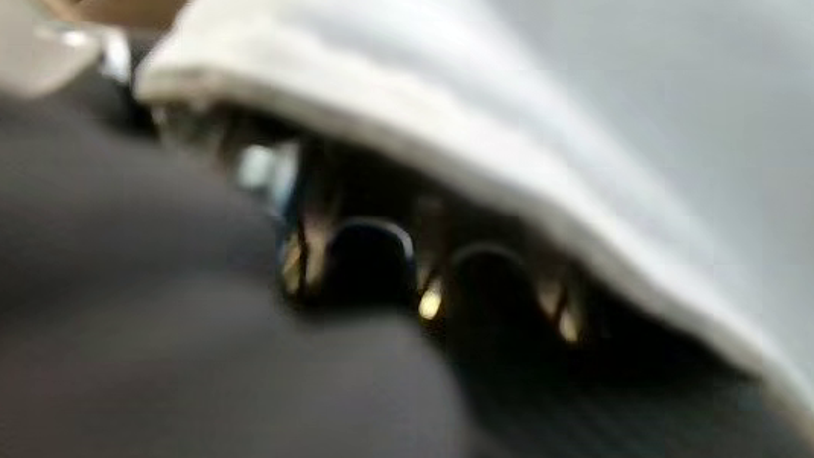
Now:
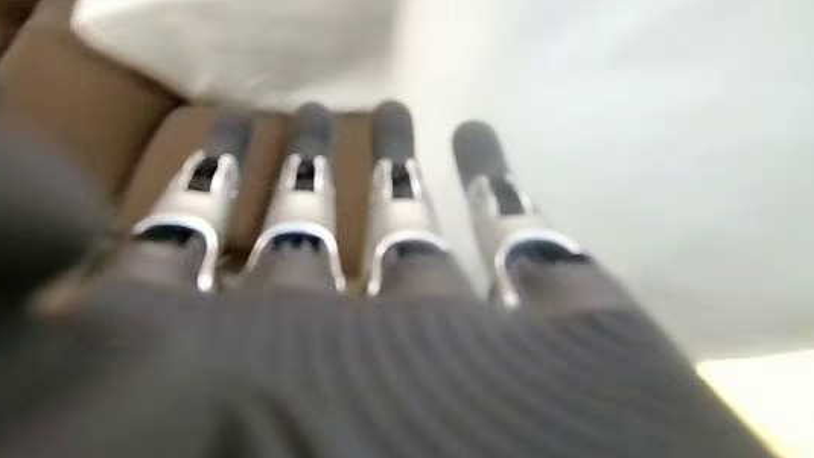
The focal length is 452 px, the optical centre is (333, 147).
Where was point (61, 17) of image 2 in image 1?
out of view
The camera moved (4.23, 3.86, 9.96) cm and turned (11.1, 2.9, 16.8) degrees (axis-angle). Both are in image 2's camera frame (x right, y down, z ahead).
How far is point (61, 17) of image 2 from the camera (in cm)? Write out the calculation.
Match in image 1: out of view, so can't triangulate
Depth by eye ≈ 42.5 cm
